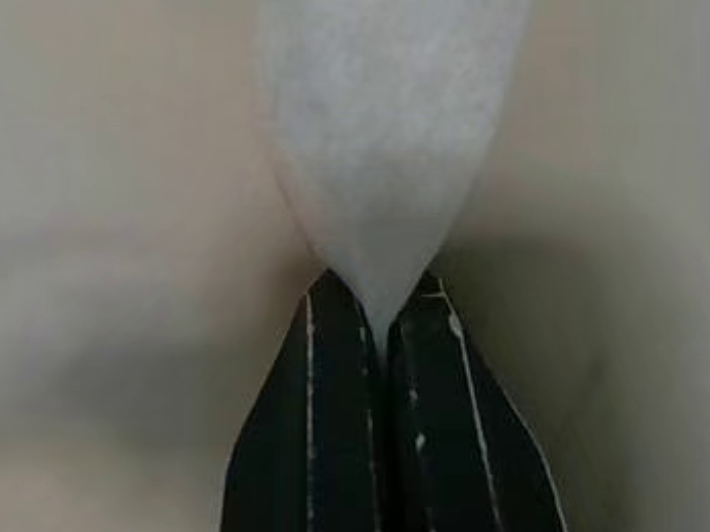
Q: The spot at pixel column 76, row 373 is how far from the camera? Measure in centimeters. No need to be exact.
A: 11 cm
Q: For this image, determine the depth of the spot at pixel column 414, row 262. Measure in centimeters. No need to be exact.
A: 8 cm
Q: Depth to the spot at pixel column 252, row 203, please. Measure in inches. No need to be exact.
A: 4 in
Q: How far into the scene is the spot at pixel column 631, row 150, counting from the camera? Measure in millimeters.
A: 93 mm
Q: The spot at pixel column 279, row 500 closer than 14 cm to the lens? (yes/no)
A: Yes
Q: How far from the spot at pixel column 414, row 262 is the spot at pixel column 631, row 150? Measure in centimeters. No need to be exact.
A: 3 cm
